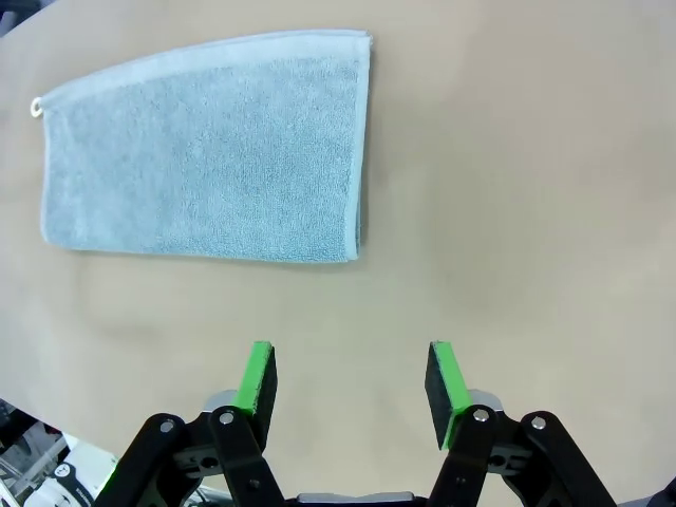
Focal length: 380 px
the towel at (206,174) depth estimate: 0.29 meters.
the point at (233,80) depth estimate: 0.27 meters.
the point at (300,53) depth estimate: 0.25 meters.
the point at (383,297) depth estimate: 0.29 meters.
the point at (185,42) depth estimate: 0.27 meters.
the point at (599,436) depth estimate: 0.29 meters.
